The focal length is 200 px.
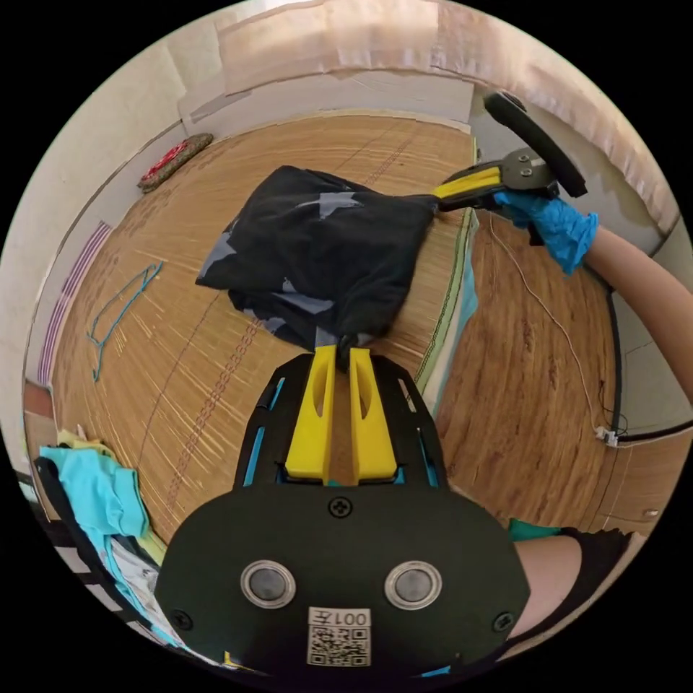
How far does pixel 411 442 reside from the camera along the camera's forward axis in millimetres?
70

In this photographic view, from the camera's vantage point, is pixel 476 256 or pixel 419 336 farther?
pixel 476 256

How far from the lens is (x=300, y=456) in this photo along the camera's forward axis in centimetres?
6.4

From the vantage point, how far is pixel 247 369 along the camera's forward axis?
0.193m

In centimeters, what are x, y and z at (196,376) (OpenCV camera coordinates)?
(-17.7, 2.9, 19.7)

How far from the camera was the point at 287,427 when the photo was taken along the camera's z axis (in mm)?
74

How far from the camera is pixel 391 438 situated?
0.236 feet

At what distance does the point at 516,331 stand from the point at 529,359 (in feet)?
0.431

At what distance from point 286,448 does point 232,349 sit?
175 mm

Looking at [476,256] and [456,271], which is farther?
[476,256]

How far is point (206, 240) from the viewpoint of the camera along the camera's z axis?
28.1 centimetres

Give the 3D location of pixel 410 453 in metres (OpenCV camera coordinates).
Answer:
(0.022, 0.037, 0.066)

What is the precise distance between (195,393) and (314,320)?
161 mm

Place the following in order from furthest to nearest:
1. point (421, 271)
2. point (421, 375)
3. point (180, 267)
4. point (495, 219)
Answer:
point (495, 219) > point (180, 267) > point (421, 271) > point (421, 375)

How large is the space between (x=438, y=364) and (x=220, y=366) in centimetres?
22.6

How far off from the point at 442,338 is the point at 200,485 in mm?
297

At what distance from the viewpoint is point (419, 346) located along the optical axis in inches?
7.21

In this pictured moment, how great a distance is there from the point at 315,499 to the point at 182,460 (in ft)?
0.757

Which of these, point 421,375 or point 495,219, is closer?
point 421,375

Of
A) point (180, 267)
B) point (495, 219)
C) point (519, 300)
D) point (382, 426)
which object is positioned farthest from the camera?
point (495, 219)

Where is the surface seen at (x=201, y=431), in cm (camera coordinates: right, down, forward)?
(-16.0, 8.6, 17.5)

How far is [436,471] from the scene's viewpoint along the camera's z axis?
0.060 meters

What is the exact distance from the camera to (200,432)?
6.85 inches
